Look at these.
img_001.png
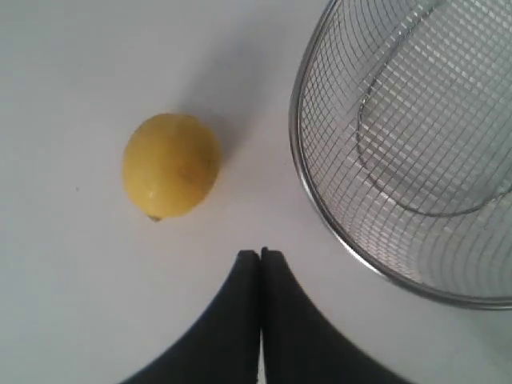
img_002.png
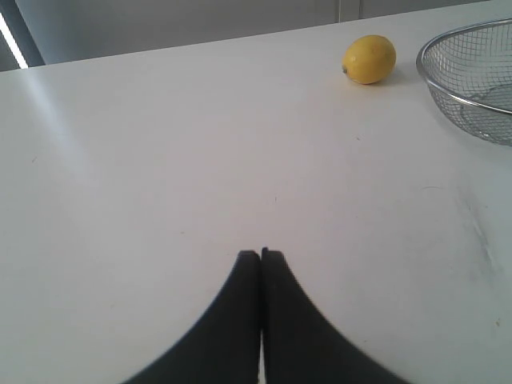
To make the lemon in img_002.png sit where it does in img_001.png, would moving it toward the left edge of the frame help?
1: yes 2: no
1

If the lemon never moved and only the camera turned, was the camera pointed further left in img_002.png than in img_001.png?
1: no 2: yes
2

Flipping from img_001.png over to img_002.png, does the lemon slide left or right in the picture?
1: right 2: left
1

